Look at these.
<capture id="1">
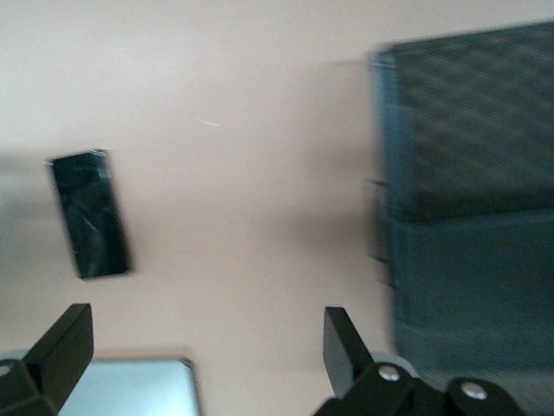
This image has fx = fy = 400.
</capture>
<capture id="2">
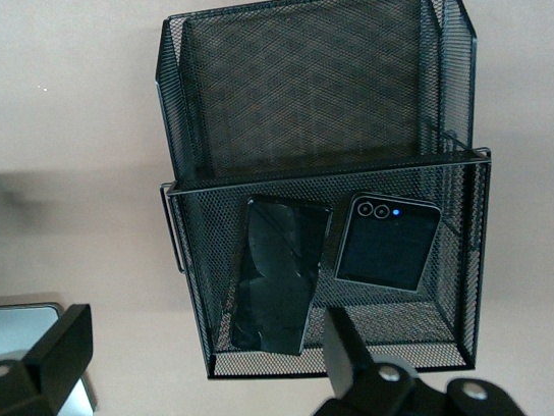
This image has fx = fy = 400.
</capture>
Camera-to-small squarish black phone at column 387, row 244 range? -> 12.9 inches
